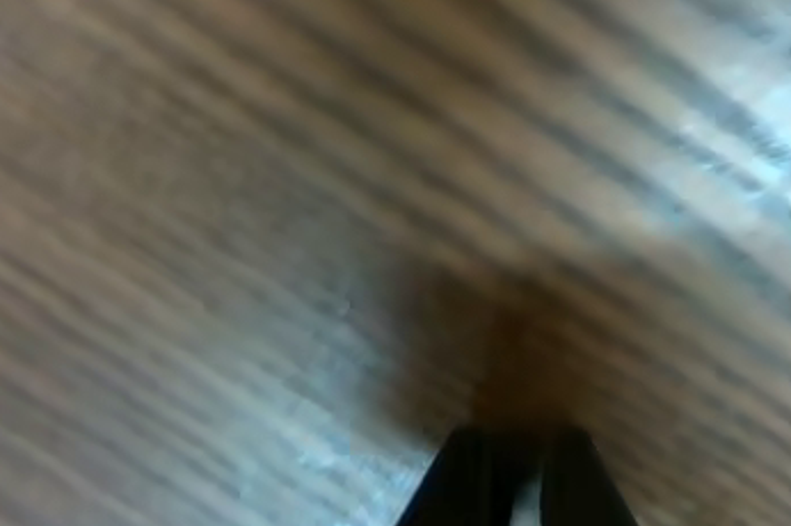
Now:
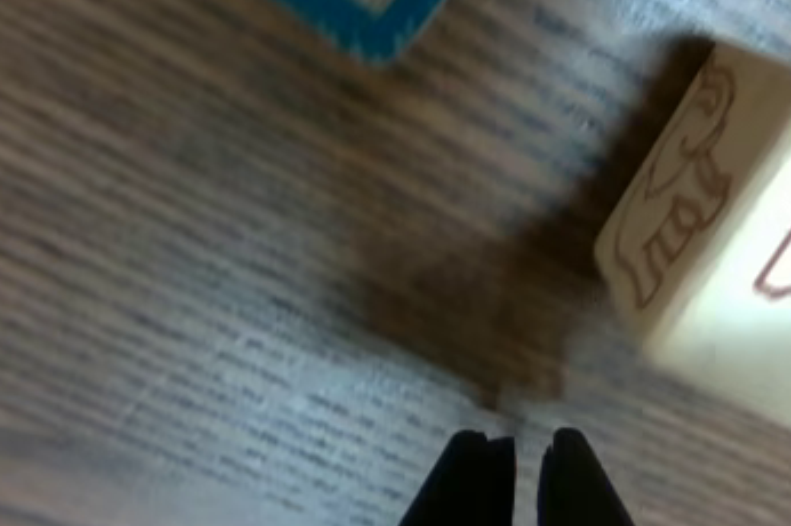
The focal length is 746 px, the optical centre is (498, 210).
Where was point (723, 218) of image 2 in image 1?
out of view
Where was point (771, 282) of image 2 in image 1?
out of view
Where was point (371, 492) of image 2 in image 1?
out of view
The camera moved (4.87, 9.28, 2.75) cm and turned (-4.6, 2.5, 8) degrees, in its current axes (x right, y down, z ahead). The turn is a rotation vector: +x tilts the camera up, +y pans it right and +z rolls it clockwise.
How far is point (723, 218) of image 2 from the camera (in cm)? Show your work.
In image 1: out of view, so can't triangulate
Depth by eye ≈ 6.7 cm
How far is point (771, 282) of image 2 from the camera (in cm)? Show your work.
In image 1: out of view, so can't triangulate
Depth by eye ≈ 6.7 cm
